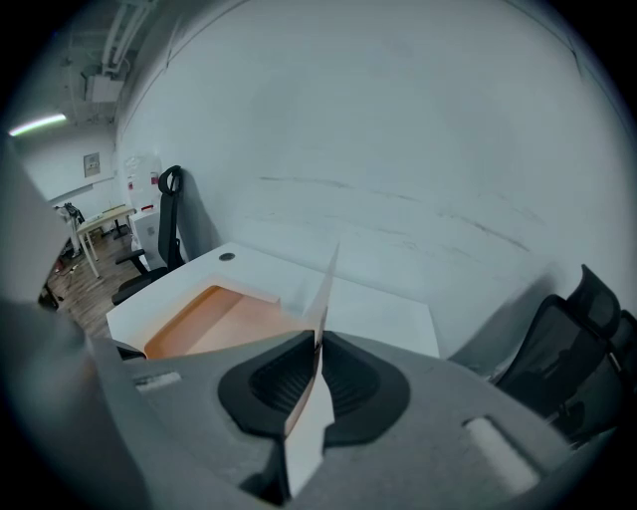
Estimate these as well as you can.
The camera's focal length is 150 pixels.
How far is the surface at column 244, row 330 from where the picture was taken? In inches, please. Roughly is fine. Tell me briefly. I'd say 12 inches.
closer to camera: the surface at column 389, row 208 or the surface at column 321, row 197? Tell me briefly. The surface at column 389, row 208 is in front.
Find the distance between the surface at column 358, row 142 and the camera. In inches, please. Roughly is fine. Tell me briefly. Roughly 14 inches from the viewpoint.
what is distance between the surface at column 273, row 331 and the surface at column 214, row 253
In inches, please. Roughly is fine. Tell me briefly. Roughly 18 inches in a straight line.
How far away does the surface at column 214, row 253 sit from the point where this was shot? In inches, please. Roughly is fine. Tell me briefly. Looks like 23 inches.
closer to camera: the surface at column 452, row 279 or the surface at column 273, row 331? Tell me briefly. Going with the surface at column 273, row 331.
Measure the surface at column 358, row 142 to the surface at column 321, row 197, straight line. In inches, please. Roughly is fine. Tell me briefly. It comes to 8 inches.
